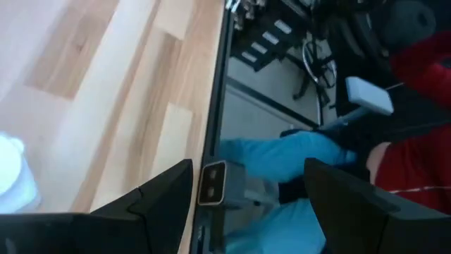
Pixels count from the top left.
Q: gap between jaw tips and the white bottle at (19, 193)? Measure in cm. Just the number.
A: 12.3
